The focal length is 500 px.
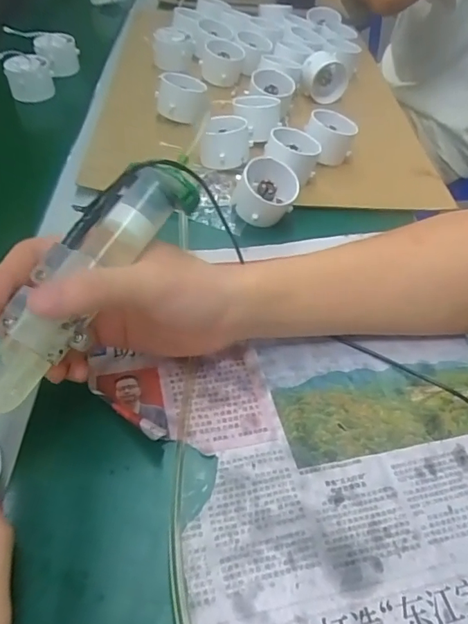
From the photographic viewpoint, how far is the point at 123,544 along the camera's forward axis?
0.841 feet

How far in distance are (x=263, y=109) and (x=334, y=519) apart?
395 mm

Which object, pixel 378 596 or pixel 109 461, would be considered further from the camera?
pixel 109 461

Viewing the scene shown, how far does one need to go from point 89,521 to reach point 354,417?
16.9 centimetres

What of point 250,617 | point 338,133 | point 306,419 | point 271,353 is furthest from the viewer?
point 338,133

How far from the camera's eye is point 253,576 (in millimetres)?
247

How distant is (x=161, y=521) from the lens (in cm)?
26.5

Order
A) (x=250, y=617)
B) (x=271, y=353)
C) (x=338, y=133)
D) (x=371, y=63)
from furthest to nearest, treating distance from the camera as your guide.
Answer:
1. (x=371, y=63)
2. (x=338, y=133)
3. (x=271, y=353)
4. (x=250, y=617)

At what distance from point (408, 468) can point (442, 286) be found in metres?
0.123

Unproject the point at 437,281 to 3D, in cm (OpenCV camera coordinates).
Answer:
(13.6, -2.0, 33.2)

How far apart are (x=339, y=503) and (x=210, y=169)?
330mm

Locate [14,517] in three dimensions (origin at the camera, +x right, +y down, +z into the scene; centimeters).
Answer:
(-11.4, 10.6, 25.7)

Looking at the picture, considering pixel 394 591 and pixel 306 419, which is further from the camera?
pixel 306 419

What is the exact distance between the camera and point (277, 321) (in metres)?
0.317

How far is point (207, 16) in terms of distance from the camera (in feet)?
2.254

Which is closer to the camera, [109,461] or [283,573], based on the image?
[283,573]

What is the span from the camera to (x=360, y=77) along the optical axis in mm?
683

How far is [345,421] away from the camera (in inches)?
12.37

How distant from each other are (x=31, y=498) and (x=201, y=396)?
11.2 cm

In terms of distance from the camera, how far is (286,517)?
0.269 m

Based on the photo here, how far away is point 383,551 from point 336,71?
1.729 ft

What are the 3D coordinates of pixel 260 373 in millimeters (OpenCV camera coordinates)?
(18, 42, 333)

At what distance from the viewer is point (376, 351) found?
1.163ft
